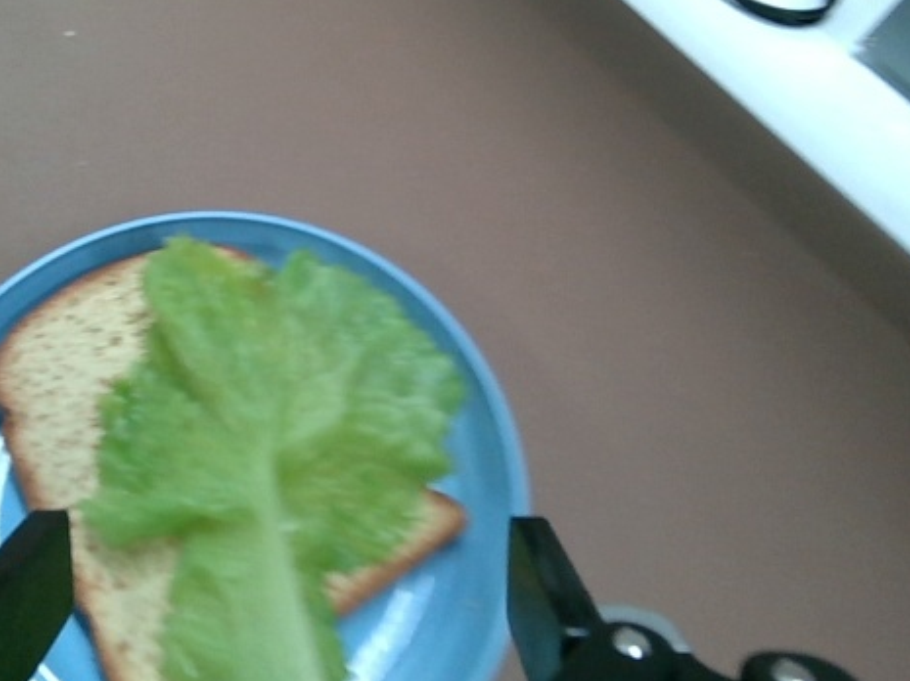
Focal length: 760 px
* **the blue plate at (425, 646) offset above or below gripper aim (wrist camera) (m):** 0.07 down
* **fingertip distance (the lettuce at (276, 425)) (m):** 0.06
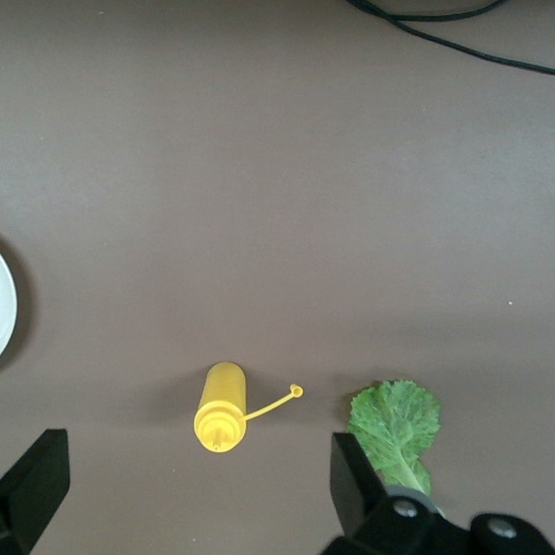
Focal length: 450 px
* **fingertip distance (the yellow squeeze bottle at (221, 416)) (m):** 0.24
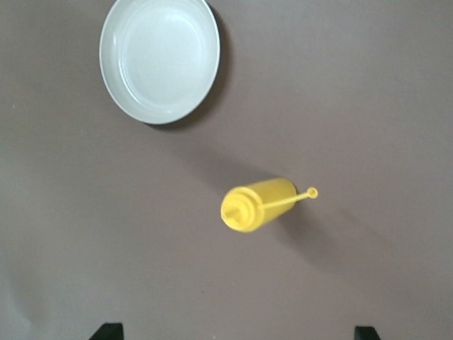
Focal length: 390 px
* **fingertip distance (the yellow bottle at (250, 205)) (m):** 0.24
